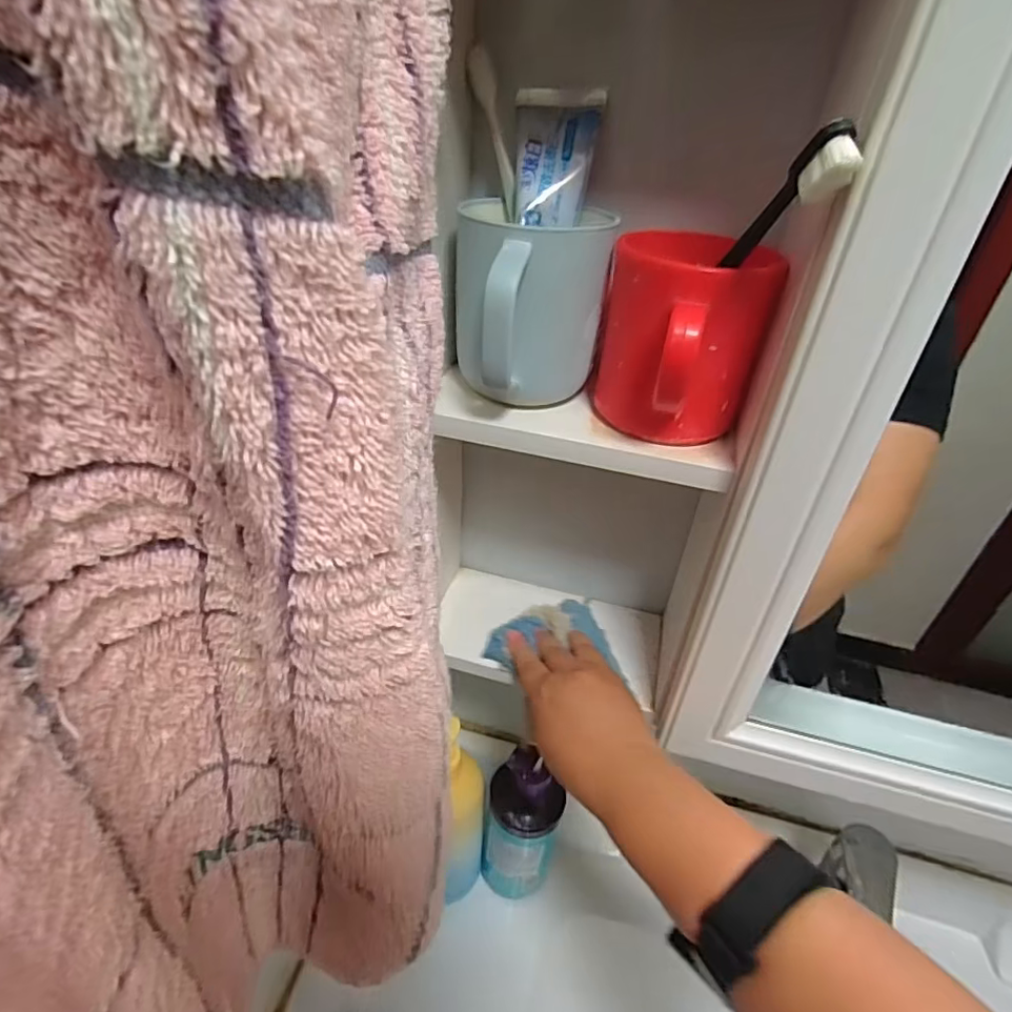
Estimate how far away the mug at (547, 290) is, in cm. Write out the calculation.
Edges: (499, 198), (499, 403)
True size ≈ 11.5 cm
Apparent size = 403 - 198 = 205 px
Focal length ≈ 590 px
Distance = focal length × true size / apparent size = 590 × 11.5 / 205 = 33.1 cm
